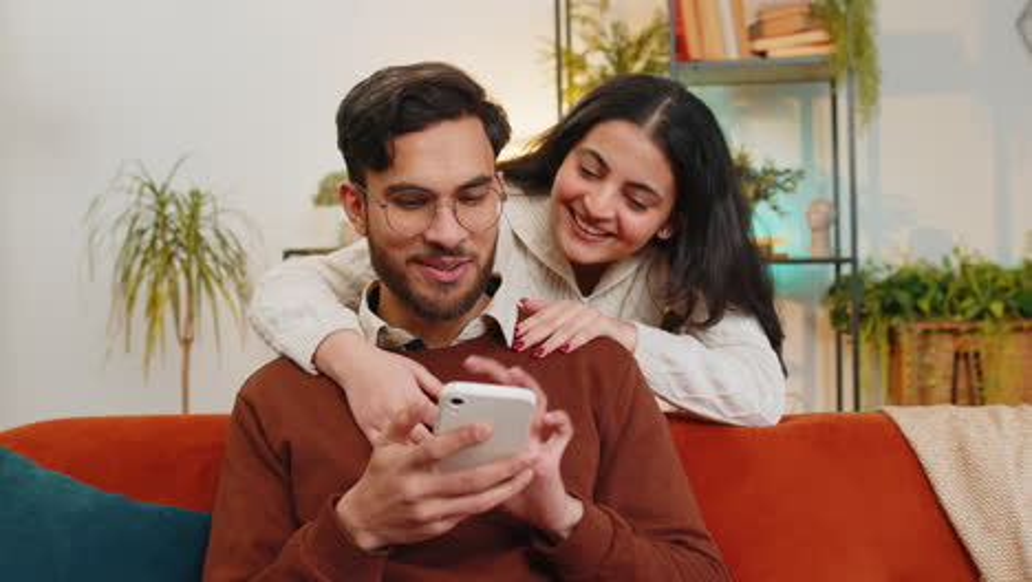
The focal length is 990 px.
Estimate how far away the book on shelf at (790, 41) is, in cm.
335.5
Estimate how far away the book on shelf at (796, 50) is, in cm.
335.5
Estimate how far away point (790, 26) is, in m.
3.35
